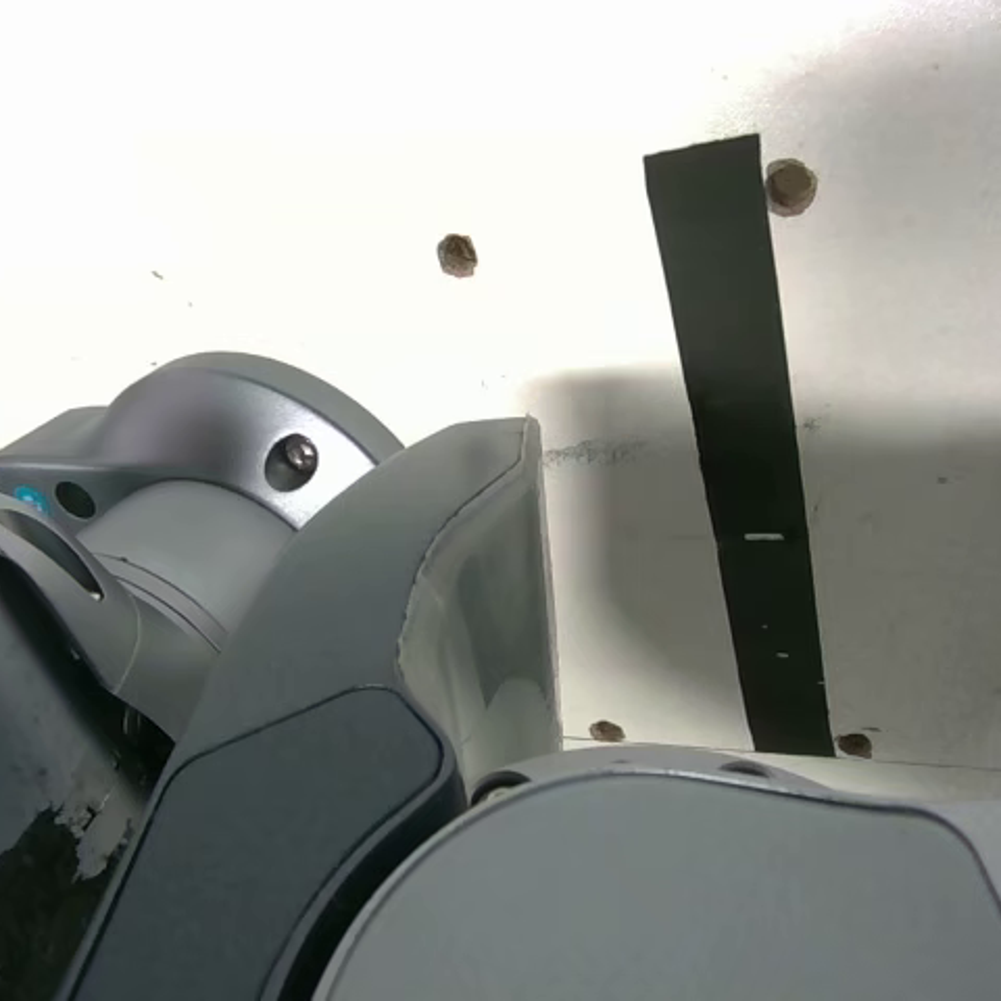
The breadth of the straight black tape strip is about 2 cm.
